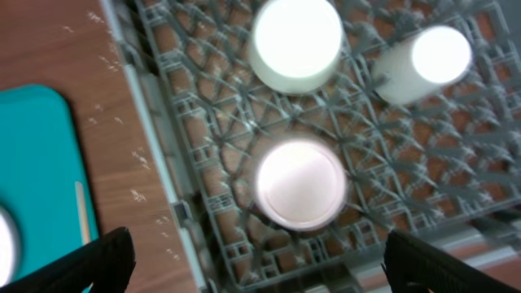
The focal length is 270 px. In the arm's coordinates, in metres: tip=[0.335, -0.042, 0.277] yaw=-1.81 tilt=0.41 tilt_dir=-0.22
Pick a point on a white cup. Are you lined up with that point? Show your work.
White cup: at (427, 61)
Spot straight below the gripper: (260, 174)
Error right in the picture ≈ 0.162 m
Error up in the picture ≈ 0.115 m
Picture right, in the arm's axes = (cos(yaw), sin(yaw)) = (cos(-1.81), sin(-1.81)) = (-0.237, -0.972)
Picture up, in the arm's axes = (-sin(yaw), cos(yaw)) = (0.972, -0.237)
Move = error right × picture right + error up × picture up = 0.162 × (-0.237, -0.972) + 0.115 × (0.972, -0.237) = (0.073, -0.185) m
Goal = tip + move = (0.335, -0.042) + (0.073, -0.185) = (0.408, -0.227) m
Length of the move = √(0.073² + (-0.185)²) = 0.199 m
Lined up (within 0.02 m)? 0.199 ≥ 0.02, so no
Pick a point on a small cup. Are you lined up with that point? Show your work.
Small cup: at (297, 32)
Spot straight below the gripper: (260, 174)
Error right in the picture ≈ 0.040 m
Error up in the picture ≈ 0.154 m
Picture right, in the arm's axes = (cos(yaw), sin(yaw)) = (cos(-1.81), sin(-1.81)) = (-0.237, -0.972)
Picture up, in the arm's axes = (-sin(yaw), cos(yaw)) = (0.972, -0.237)
Move = error right × picture right + error up × picture up = 0.040 × (-0.237, -0.972) + 0.154 × (0.972, -0.237) = (0.140, -0.075) m
Goal = tip + move = (0.335, -0.042) + (0.140, -0.075) = (0.475, -0.117) m
Length of the move = √(0.140² + (-0.075)²) = 0.159 m
Lined up (within 0.02 m)? 0.159 ≥ 0.02, so no
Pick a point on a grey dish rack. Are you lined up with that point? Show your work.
Grey dish rack: at (429, 153)
Spot straight below the gripper: (260, 174)
Error right in the picture ≈ 0.225 m
Error up in the picture ≈ 0.021 m
Picture right, in the arm's axes = (cos(yaw), sin(yaw)) = (cos(-1.81), sin(-1.81)) = (-0.237, -0.972)
Picture up, in the arm's axes = (-sin(yaw), cos(yaw)) = (0.972, -0.237)
Move = error right × picture right + error up × picture up = 0.225 × (-0.237, -0.972) + 0.021 × (0.972, -0.237) = (-0.033, -0.224) m
Goal = tip + move = (0.335, -0.042) + (-0.033, -0.224) = (0.302, -0.266) m
Length of the move = √((-0.033)² + (-0.224)²) = 0.226 m
Lined up (within 0.02 m)? 0.226 ≥ 0.02, so no
